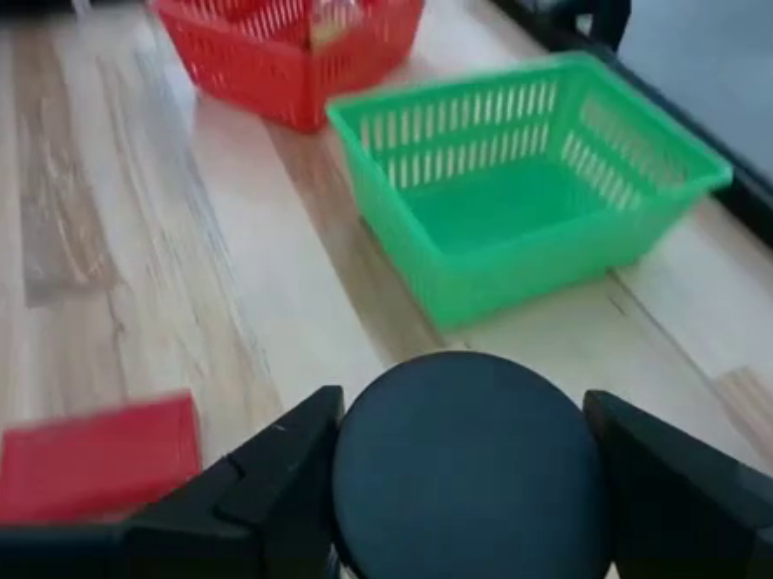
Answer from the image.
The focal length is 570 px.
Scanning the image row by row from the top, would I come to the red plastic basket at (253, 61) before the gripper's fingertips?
Yes.
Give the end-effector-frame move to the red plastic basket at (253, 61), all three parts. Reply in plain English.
0.098 meters left, 0.078 meters up and 0.245 meters forward in the hand's frame.
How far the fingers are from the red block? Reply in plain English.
roughly 0.143 meters
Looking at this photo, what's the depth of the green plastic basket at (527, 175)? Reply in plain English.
0.326 meters.
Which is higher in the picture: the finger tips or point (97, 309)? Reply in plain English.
Point (97, 309) is higher in the picture.
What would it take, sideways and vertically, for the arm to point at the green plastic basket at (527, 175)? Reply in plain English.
Move 0.056 meters right and 0.017 meters up.
